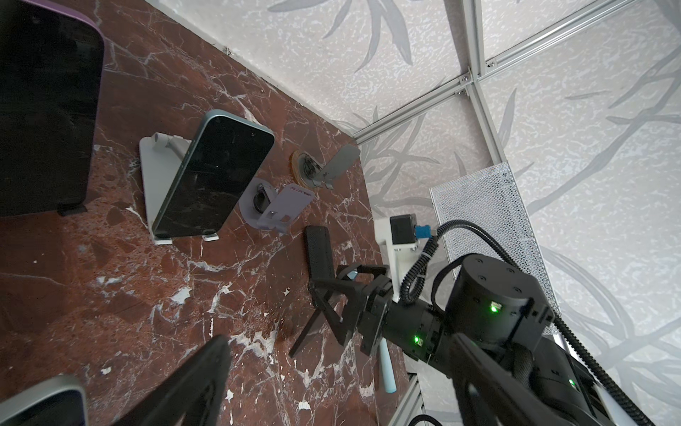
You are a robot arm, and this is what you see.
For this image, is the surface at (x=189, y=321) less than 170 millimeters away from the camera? No
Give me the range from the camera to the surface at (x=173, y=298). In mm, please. 261 millimeters
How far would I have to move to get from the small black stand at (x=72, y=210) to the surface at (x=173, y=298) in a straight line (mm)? 117 millimeters
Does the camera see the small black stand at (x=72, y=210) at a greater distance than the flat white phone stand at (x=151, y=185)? No
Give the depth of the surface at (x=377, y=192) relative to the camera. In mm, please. 820 millimeters
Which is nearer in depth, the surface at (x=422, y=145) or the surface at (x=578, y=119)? The surface at (x=578, y=119)
